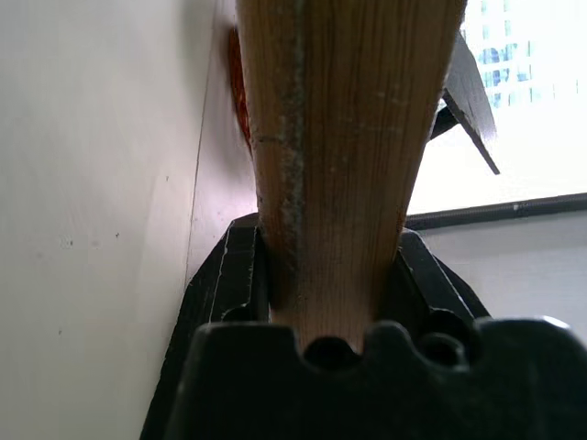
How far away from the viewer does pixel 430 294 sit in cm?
6.7

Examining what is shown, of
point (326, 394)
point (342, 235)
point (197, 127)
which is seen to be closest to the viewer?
point (326, 394)

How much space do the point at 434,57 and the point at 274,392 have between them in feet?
0.193

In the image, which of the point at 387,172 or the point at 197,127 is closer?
the point at 387,172

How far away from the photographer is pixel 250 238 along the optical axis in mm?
84

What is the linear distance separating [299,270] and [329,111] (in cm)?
3.3

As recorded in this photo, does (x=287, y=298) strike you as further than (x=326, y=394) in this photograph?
Yes

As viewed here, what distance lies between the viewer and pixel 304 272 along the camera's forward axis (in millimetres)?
77

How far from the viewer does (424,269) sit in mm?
74

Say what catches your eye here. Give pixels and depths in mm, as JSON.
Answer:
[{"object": "light-wood rail", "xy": [353, 146], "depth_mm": 65}]

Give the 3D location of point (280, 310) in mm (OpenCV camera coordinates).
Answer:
(-2, 23, 90)

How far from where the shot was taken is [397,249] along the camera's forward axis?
8.1 centimetres

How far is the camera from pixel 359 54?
0.200 feet

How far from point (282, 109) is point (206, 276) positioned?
36 mm

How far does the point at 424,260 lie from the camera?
0.252 ft

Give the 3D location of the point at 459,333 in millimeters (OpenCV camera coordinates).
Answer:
(30, 20, 64)

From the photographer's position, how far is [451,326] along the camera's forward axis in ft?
0.211

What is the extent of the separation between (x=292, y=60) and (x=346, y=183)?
2.3 cm
